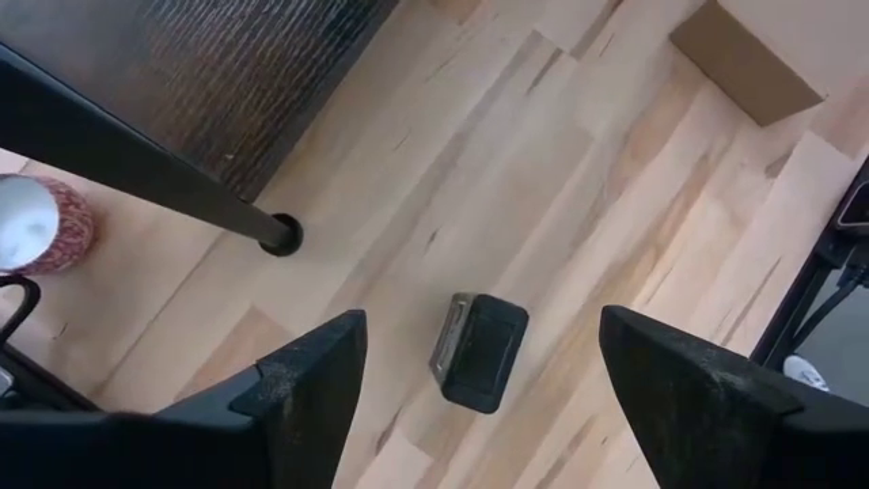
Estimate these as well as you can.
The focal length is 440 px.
[request] Which image half, right or left, should the arm drop a lid in so it shares a side with the pink cup at pixel (33, 223)?
[reply] left
[request] Imagine wiping the image blank with a sideways stroke beginning at the left border. Does the pink cup at pixel (33, 223) vanish ahead of the centre point?
[reply] yes
